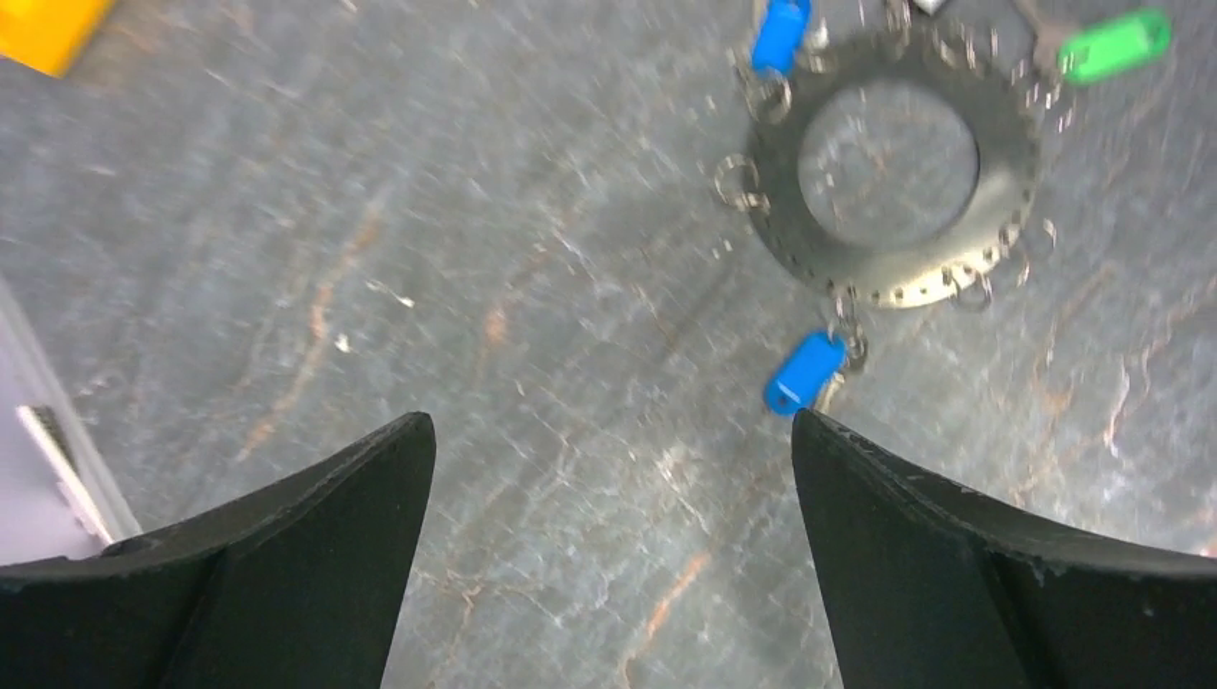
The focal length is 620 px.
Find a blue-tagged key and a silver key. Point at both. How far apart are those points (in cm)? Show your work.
Blue-tagged key: at (800, 379), depth ≈ 31.0 cm
Silver key: at (1054, 32), depth ≈ 29.9 cm
Difference across the image ≈ 20.8 cm
Depth difference = 31.0 − 29.9 = 1.1 cm
Straight-line distance = √(difference across the image² + depth difference²) = √(20.8² + 1.1²) = 20.8 cm
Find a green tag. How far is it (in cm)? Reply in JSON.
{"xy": [1121, 43], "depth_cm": 29.0}
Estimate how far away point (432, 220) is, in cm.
35.7
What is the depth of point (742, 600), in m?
0.32
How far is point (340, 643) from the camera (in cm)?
9.9
